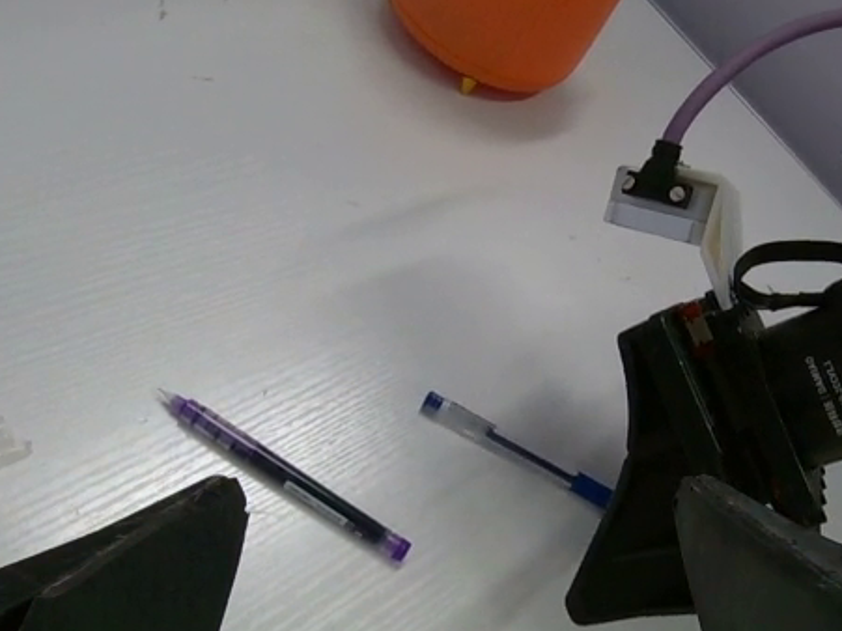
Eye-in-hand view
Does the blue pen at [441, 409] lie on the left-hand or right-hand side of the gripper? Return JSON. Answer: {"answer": "left"}
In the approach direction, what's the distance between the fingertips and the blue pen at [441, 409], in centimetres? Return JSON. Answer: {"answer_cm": 14.0}
